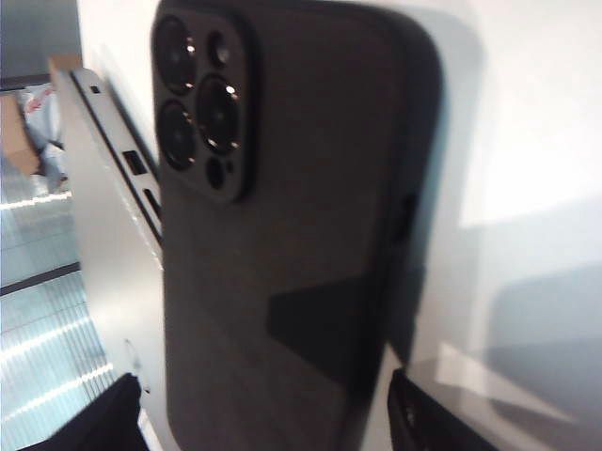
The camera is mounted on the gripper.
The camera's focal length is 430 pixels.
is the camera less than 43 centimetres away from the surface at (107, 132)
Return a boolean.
True
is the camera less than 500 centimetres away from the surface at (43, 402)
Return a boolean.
True
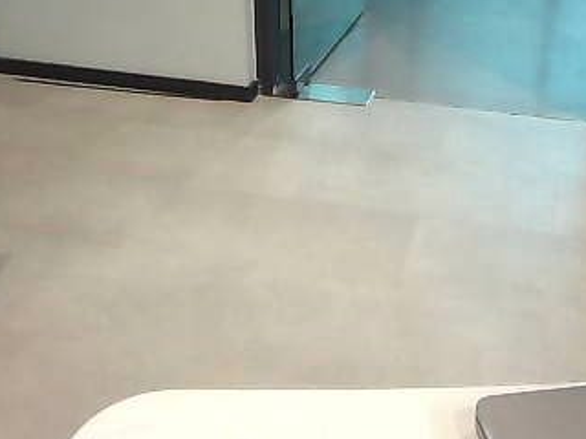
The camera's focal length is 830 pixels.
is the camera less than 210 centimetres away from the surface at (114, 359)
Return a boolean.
True
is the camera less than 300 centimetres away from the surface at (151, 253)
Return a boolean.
True
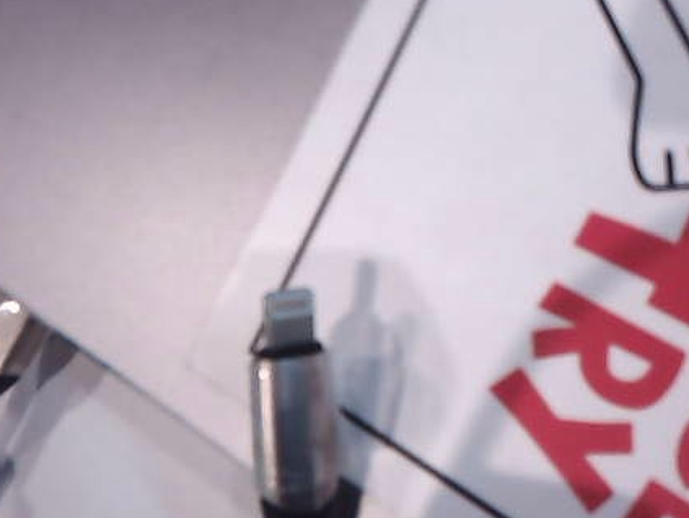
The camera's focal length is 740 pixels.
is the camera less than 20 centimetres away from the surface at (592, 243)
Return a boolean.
True
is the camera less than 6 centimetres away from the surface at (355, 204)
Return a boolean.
False
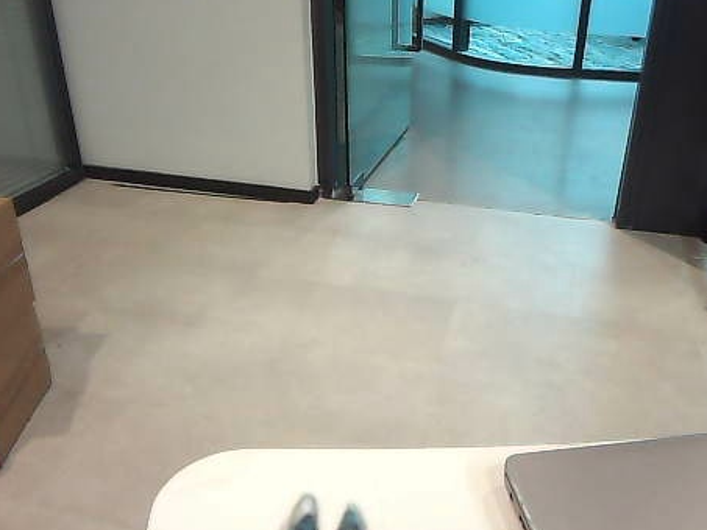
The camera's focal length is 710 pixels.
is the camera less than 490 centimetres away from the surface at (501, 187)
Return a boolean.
True
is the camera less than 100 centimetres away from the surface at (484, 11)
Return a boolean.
False
